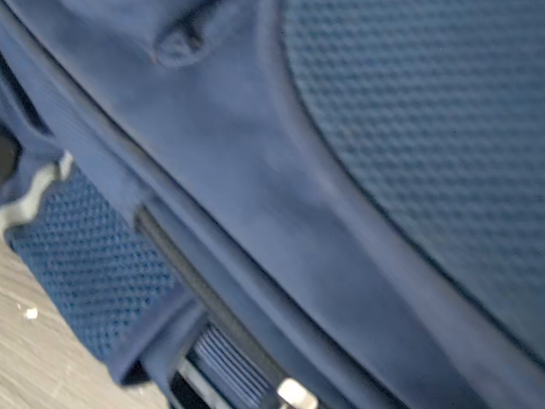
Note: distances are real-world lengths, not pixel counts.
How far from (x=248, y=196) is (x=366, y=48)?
34mm

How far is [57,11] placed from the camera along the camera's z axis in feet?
0.428

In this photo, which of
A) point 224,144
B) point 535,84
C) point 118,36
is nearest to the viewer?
point 535,84

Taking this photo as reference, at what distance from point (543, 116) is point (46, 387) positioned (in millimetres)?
210

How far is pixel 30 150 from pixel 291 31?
135 millimetres

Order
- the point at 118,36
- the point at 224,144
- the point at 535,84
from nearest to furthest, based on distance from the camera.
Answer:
the point at 535,84 < the point at 224,144 < the point at 118,36

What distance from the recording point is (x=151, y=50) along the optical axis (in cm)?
10.9

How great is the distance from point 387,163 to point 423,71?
1.7 cm

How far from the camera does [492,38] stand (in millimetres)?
77

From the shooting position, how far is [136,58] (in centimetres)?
11.3

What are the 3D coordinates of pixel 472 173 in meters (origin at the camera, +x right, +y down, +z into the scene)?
(0.033, -0.005, 0.072)

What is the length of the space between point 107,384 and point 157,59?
0.134 meters

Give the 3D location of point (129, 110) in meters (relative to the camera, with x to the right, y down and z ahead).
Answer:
(-0.032, -0.020, 0.108)

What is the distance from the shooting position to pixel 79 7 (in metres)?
0.118

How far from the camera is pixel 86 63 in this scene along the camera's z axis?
0.119m

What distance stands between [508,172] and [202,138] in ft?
0.193

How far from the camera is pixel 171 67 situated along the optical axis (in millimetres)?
107

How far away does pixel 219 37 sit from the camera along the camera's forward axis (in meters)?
0.104

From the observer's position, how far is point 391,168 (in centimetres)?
7.6

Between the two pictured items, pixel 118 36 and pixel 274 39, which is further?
pixel 118 36

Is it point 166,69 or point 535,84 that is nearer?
point 535,84

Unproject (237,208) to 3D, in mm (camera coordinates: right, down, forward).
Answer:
(-6, 1, 89)

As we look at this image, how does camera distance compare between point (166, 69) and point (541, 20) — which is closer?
point (541, 20)
